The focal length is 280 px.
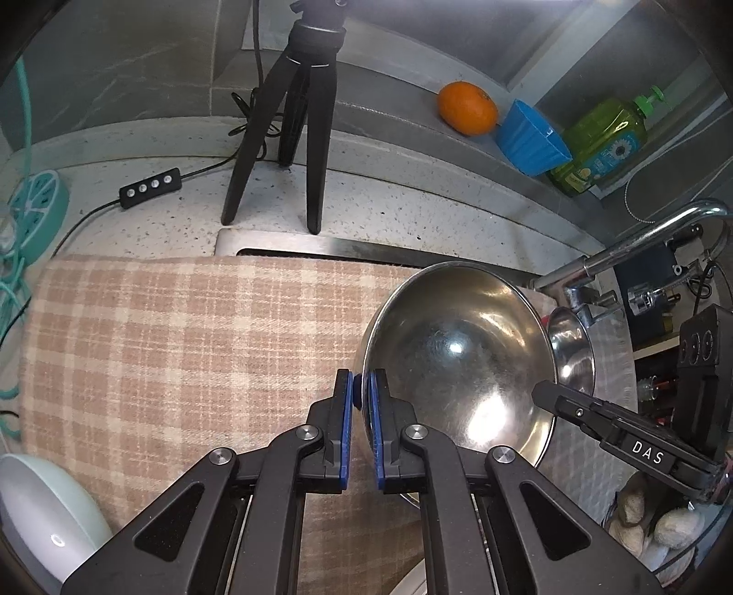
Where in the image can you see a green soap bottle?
(604, 142)

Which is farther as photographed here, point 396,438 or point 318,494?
point 318,494

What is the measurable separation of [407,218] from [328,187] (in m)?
0.10

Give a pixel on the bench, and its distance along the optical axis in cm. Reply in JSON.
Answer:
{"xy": [390, 206], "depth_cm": 30.9}

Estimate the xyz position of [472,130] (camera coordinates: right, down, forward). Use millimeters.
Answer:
(127, -200, 262)

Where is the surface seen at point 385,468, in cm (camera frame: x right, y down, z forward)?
(0.6, 4.5, 6.8)

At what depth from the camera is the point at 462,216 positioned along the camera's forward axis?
35.3cm

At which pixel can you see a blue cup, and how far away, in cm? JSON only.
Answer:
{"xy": [531, 139], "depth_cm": 25.8}

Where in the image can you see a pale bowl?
(41,517)

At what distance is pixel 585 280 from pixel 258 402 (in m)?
0.38

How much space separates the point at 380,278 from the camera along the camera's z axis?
23.3 cm

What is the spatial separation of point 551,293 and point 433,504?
1.186ft

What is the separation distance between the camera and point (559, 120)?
1.052 feet

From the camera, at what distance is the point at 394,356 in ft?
0.51

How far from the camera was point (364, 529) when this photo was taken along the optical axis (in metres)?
0.16

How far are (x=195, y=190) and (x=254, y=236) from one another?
87mm

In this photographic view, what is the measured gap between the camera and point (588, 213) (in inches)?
15.78

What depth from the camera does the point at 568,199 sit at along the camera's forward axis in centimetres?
36.5

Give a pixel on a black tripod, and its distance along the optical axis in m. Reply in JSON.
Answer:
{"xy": [293, 119], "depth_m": 0.191}

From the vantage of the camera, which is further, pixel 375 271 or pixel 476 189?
pixel 476 189

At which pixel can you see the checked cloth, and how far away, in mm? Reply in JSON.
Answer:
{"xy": [183, 347], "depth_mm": 161}

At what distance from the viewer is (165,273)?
171mm

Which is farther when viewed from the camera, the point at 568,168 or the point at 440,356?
the point at 568,168
